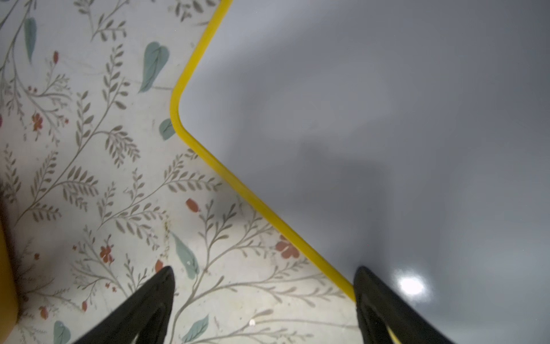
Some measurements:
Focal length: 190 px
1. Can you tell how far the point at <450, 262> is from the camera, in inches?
About 3.5 inches.
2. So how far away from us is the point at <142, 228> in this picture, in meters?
Estimated at 0.133 meters.
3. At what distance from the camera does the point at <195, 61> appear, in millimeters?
Roughly 115 millimeters.
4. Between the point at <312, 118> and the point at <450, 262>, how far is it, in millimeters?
Estimated: 90 millimeters.
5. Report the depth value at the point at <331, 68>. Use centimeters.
Estimated at 9.7 centimeters.
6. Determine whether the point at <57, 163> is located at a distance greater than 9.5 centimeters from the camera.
Yes
